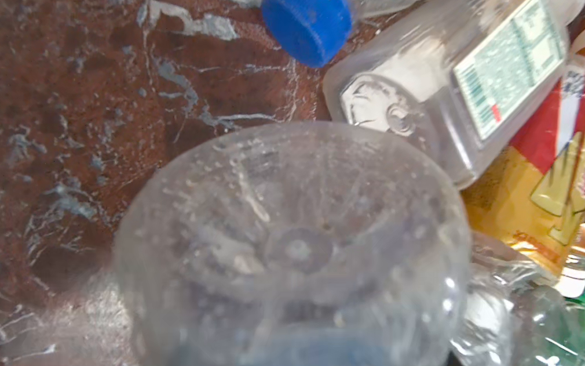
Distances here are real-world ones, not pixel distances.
I'm wondering how far the spot at (548,172) is from the spot at (484,267). Answer: About 5.2 cm
How far off is the spot at (110,65) from whoever took this picture? Answer: About 13.7 cm
Range to the spot at (484,267)? Answer: About 19.2 cm
The spot at (353,85) is less than 30 cm from camera, true? True or false? Answer: True
